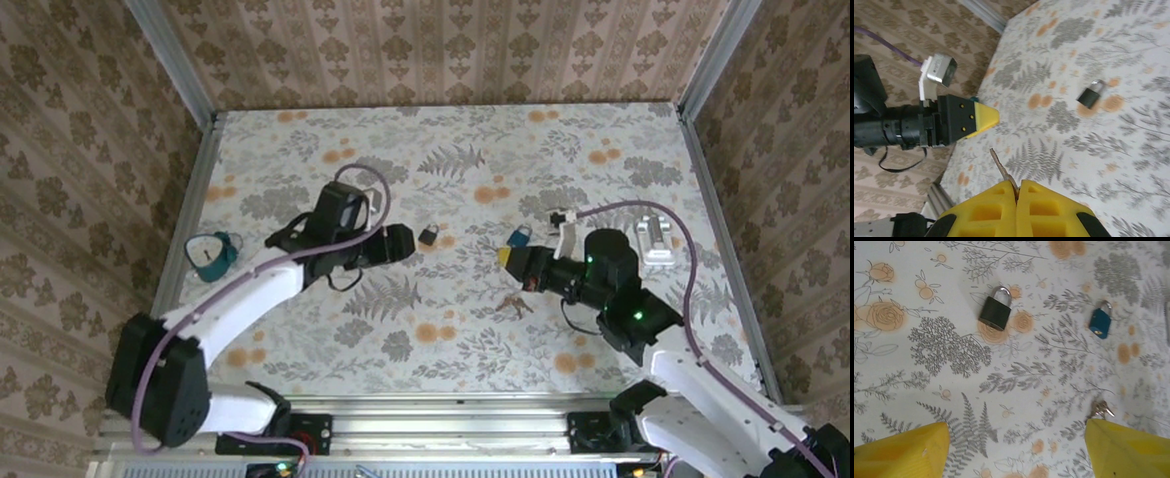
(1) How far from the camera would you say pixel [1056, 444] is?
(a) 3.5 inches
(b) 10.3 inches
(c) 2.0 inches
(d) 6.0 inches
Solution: b
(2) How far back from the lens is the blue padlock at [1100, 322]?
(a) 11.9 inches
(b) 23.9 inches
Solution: a
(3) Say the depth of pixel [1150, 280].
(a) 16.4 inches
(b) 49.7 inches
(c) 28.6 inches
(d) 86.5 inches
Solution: a
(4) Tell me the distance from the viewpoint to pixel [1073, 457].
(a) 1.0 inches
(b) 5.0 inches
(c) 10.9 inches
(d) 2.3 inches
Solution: c
